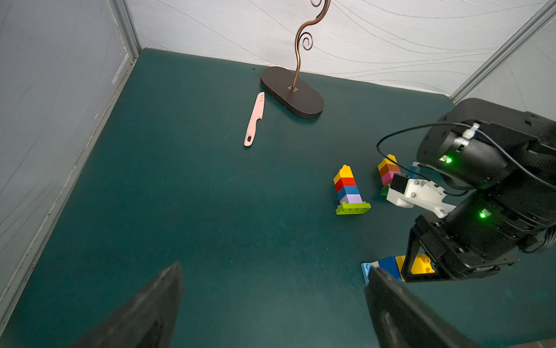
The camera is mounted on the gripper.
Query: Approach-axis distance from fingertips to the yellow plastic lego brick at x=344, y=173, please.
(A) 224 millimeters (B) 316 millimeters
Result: B
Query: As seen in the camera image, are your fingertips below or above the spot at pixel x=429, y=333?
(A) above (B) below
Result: A
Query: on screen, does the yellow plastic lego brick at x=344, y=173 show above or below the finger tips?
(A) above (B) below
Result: A
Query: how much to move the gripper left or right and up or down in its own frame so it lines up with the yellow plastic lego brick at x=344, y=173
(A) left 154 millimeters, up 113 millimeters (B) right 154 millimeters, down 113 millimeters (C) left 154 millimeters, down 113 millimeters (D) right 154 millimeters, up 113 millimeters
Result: B
